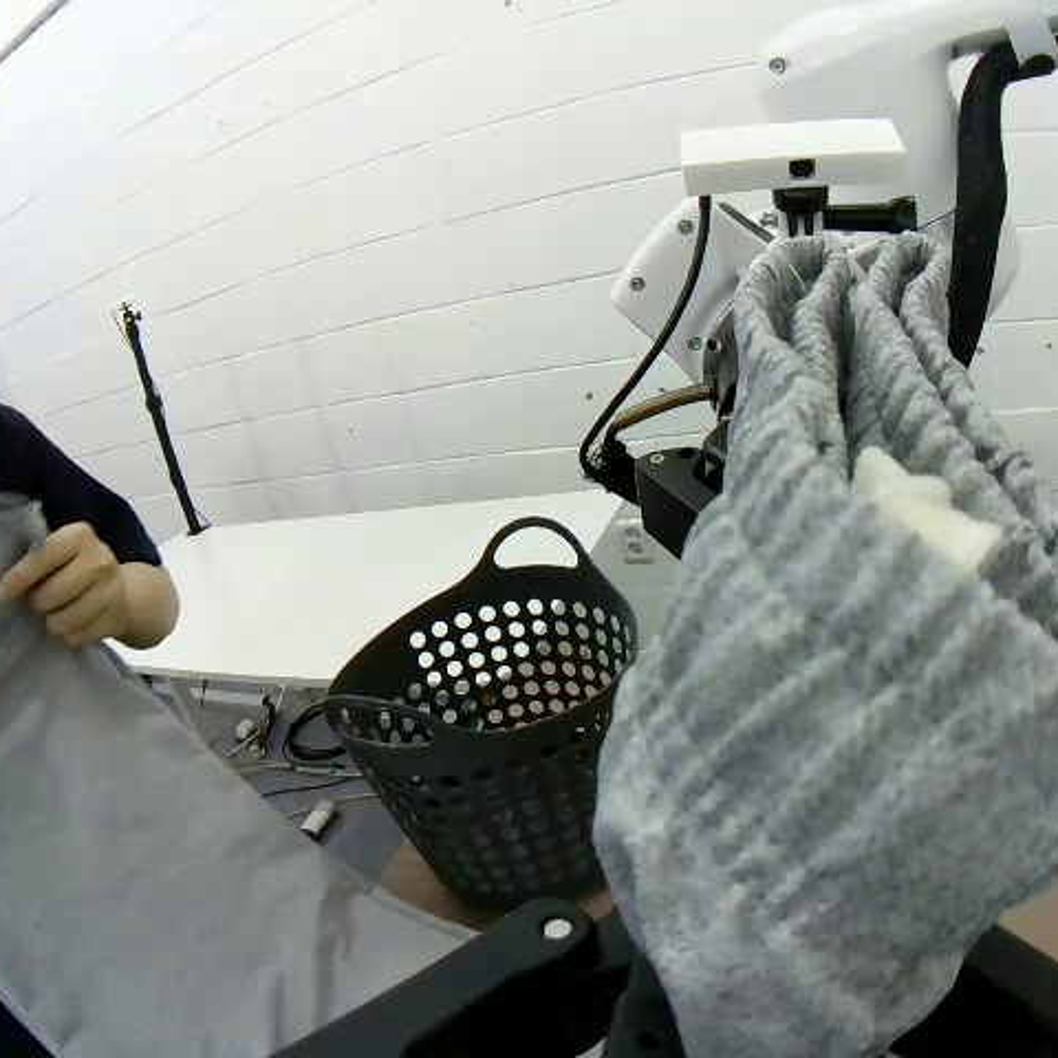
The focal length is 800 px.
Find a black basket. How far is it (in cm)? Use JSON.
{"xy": [481, 737], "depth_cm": 47.8}
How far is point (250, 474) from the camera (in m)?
2.237
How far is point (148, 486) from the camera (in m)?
2.403
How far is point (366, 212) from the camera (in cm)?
182.4
